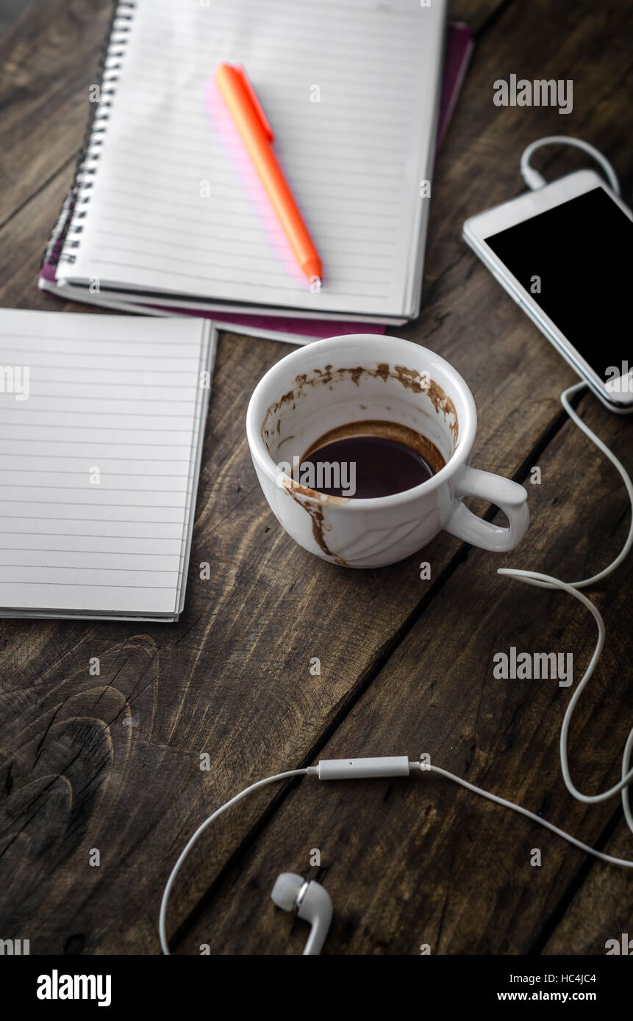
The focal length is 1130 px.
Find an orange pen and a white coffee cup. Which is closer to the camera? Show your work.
Orange pen: pixel (267, 164), depth ≈ 51.1 cm
White coffee cup: pixel (381, 397), depth ≈ 42.9 cm
Compare the depths: 42.9 < 51.1
Closer to the camera: white coffee cup
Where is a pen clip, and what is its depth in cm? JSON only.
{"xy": [255, 101], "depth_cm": 53.0}
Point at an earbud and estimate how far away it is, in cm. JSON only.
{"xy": [305, 906], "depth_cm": 37.8}
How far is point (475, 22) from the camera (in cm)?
58.1
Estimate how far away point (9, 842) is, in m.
0.395
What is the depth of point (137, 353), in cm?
48.4
